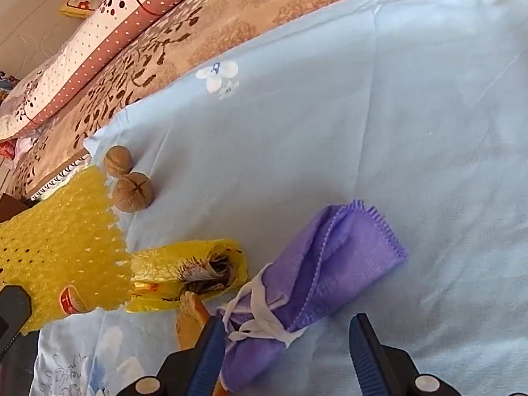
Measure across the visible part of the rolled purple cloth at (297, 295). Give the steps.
Real size ≈ 3.1 cm
Edges: (270, 262), (317, 320)
Size in the image = √((317 - 270)² + (320 - 262)²) = 75 px
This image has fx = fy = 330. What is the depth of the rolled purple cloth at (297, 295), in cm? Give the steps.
Depth = focal length × real size / size in the image = 330 × 3.1 / 75 = 13.6 cm
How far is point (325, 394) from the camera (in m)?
0.13
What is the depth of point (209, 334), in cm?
10.6
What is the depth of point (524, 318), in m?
0.10
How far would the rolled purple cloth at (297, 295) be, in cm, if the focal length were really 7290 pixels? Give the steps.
Depth = focal length × real size / size in the image = 7290 × 3.1 / 75 = 301.3 cm
